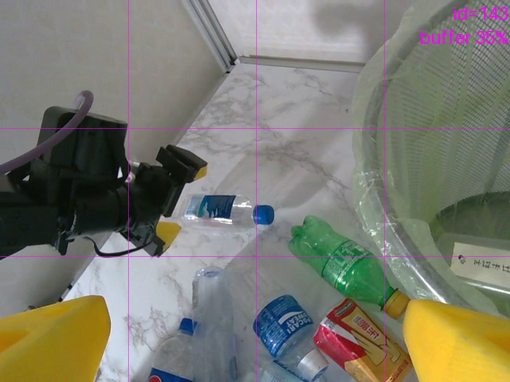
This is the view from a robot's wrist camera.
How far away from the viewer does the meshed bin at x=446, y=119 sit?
0.261 meters
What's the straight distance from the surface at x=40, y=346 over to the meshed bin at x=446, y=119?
0.299 meters
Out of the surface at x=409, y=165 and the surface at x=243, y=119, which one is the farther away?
the surface at x=243, y=119
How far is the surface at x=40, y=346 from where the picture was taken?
0.066 meters
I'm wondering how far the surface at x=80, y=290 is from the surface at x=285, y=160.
0.458 meters
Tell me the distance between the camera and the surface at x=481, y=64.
0.230 meters
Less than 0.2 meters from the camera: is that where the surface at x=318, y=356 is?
no
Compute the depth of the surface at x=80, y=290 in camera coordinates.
0.595 meters
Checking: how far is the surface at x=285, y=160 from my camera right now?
0.556 meters
